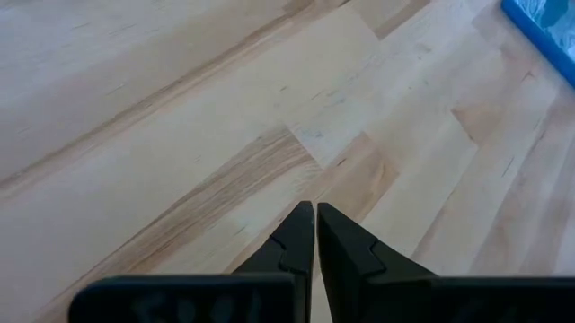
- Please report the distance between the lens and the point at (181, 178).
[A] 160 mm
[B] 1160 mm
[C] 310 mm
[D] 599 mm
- [A]
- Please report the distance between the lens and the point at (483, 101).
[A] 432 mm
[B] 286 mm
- [B]
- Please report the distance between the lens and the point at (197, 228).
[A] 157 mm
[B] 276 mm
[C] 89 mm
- [A]
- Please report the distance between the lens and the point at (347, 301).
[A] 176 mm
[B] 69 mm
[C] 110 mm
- [B]
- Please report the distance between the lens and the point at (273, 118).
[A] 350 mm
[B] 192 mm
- [B]
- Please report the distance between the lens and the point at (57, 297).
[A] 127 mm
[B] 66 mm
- [A]
